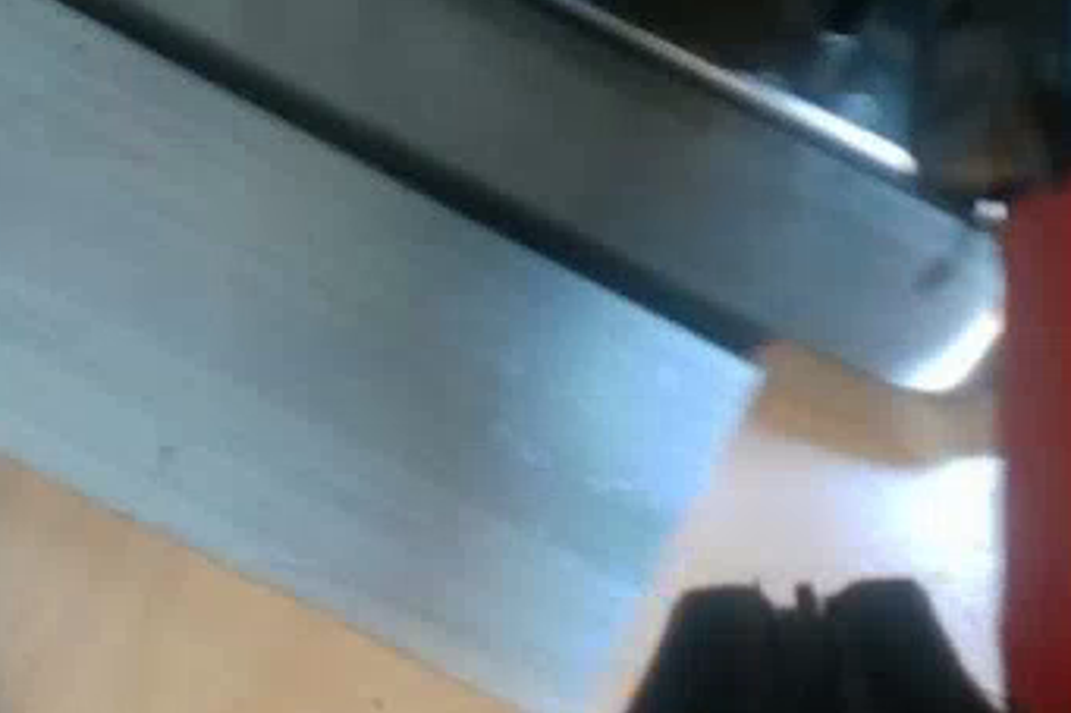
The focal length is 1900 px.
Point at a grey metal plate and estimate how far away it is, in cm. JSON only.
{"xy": [7, 215], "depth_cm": 23.0}
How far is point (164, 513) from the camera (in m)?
0.228
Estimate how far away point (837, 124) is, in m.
0.238
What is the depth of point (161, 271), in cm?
23.1
